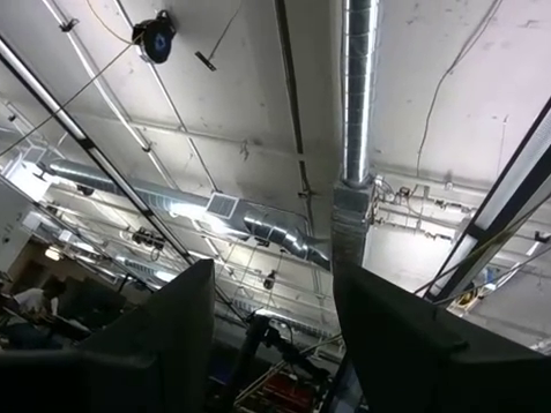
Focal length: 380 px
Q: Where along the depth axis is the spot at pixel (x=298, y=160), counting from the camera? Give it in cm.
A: 304.3
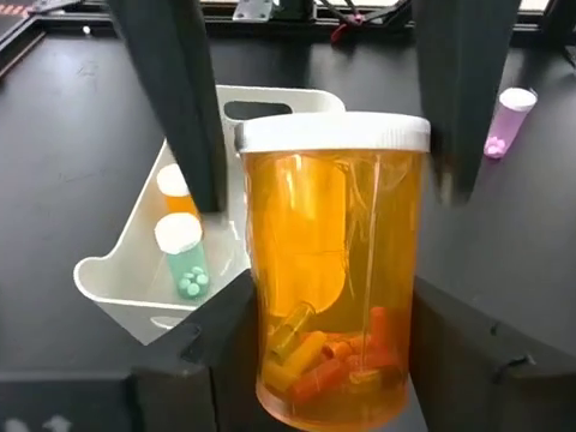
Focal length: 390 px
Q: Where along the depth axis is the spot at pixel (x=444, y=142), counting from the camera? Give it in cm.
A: 8.3
